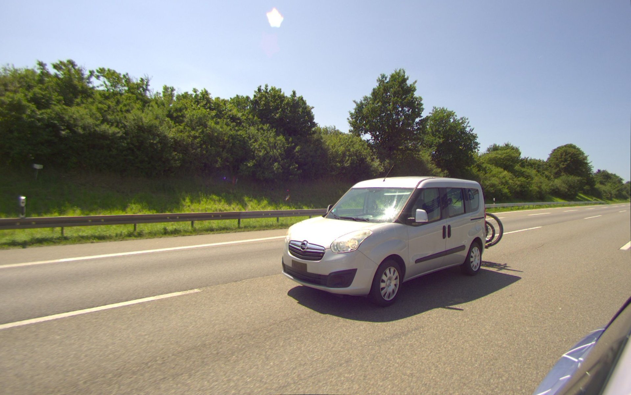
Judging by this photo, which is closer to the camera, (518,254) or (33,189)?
(518,254)

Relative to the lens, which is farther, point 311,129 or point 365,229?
point 311,129

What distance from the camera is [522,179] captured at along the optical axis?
51.9 m

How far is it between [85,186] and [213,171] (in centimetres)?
688

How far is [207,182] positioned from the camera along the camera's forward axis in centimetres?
1900

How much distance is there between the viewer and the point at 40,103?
1450 centimetres

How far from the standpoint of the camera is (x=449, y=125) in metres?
39.4

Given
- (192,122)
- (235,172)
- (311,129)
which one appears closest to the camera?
(192,122)

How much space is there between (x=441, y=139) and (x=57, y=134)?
36.7 meters

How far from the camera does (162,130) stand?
16801 mm

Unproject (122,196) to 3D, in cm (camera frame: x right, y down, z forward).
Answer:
(-865, 14, 1495)

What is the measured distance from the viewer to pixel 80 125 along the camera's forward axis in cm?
1460

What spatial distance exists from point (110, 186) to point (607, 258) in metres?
18.4

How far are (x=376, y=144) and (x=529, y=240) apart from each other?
23.8 metres

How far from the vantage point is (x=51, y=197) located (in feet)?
43.8

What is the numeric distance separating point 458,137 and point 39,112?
4123 centimetres

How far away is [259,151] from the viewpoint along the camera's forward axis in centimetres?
2076

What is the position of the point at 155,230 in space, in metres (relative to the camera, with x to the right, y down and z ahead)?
(-5.39, 1.23, 11.27)

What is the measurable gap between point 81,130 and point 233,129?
840cm

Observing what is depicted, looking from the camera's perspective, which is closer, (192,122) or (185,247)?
(185,247)

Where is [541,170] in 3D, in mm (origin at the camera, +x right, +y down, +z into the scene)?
(50319, -4882, 71238)

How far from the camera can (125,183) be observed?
1601 centimetres

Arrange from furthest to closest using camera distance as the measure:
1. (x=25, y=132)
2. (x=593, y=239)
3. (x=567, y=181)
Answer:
(x=567, y=181), (x=25, y=132), (x=593, y=239)
